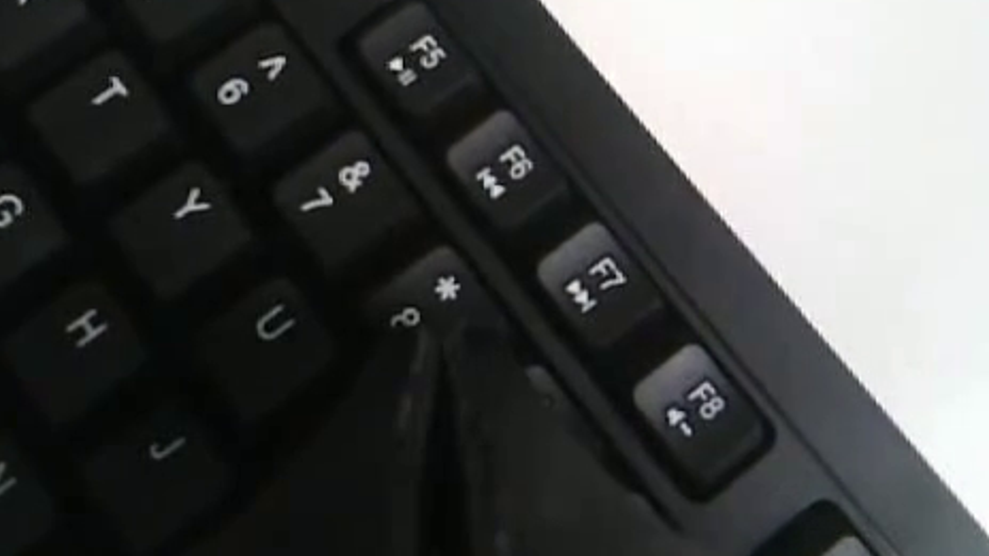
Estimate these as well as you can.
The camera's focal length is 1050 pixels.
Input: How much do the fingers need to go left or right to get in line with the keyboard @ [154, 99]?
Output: Left: 3.7 cm.
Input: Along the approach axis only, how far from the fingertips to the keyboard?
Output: 3.3 cm.
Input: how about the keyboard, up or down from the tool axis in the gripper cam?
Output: Up.
